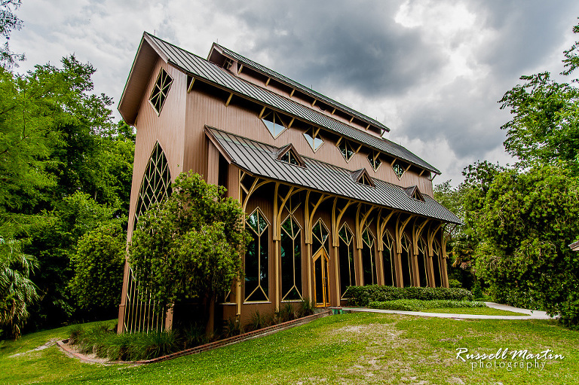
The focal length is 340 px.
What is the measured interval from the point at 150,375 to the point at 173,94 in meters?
11.5

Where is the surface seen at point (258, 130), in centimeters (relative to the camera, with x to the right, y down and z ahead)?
(-149, -302, 1683)

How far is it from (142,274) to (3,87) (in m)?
6.38

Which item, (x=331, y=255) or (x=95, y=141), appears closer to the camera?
(x=331, y=255)

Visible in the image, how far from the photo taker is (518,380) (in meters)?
5.79

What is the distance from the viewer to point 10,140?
9.02 m

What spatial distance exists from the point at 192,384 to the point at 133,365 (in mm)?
3696

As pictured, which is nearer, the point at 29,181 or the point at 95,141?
the point at 29,181

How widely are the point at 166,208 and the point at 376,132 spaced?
23.3 m

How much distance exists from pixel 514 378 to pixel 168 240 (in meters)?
8.59

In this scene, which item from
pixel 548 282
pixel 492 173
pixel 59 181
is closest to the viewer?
pixel 548 282

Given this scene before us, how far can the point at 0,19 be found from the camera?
9.57 m

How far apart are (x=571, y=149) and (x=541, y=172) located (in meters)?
7.92

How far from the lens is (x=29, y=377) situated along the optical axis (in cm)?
959

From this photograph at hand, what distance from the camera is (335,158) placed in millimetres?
20594

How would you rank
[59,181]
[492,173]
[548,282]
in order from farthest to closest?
[59,181] → [492,173] → [548,282]

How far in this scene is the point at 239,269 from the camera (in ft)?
35.4

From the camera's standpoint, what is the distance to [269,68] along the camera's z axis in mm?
25469

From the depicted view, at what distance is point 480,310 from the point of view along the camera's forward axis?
51.9 ft

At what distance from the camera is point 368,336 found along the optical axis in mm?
9391

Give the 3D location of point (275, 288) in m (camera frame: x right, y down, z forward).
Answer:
(-0.54, 3.76, 13.43)

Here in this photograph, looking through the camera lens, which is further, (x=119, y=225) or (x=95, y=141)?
(x=95, y=141)

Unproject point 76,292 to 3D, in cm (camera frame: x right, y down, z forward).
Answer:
(-909, 428, 1472)
